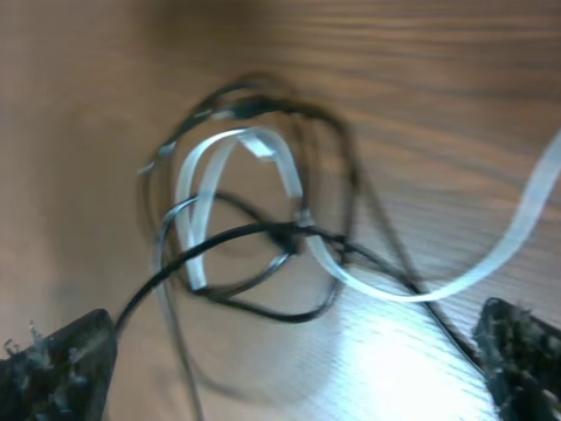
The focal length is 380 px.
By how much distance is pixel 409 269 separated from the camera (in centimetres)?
21.0

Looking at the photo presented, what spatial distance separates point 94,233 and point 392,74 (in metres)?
0.333

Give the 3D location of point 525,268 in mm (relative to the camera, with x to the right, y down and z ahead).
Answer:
(117, 28, 178)

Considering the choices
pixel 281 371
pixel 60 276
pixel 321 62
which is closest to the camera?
pixel 321 62

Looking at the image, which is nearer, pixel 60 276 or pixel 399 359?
pixel 399 359

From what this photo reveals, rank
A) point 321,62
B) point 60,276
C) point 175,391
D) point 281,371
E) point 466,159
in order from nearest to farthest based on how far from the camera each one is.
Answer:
1. point 466,159
2. point 321,62
3. point 281,371
4. point 175,391
5. point 60,276

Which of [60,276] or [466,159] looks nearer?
[466,159]

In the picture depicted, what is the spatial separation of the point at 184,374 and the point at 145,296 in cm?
7.9

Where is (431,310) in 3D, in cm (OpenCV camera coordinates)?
(8.3, 5.4, 20.5)

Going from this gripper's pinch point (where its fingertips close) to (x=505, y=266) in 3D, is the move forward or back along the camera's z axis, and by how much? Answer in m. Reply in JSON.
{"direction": "forward", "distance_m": 0.088}

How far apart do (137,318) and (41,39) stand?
343mm

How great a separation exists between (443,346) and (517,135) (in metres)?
0.115

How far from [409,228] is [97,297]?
1.101ft

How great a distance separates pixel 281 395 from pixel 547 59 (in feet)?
0.831

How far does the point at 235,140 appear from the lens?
278mm

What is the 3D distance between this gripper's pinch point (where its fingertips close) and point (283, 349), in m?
0.179

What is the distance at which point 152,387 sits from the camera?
13.93 inches

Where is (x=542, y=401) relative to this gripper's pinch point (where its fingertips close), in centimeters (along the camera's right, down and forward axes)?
(5.3, 0.5, -1.8)

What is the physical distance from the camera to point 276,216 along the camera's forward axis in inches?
10.27

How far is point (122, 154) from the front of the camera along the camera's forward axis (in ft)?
1.183

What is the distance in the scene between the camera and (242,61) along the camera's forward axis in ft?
0.888

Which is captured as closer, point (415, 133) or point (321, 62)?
point (415, 133)

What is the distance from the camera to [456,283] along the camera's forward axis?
19.7 centimetres

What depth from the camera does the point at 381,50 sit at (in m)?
0.212

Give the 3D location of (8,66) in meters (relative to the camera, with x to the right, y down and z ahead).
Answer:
(-0.353, -0.188, 0.495)

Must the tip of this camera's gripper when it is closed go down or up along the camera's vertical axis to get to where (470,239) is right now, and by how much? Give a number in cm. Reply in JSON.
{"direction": "up", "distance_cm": 2.0}

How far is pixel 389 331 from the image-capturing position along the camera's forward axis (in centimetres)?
21.9
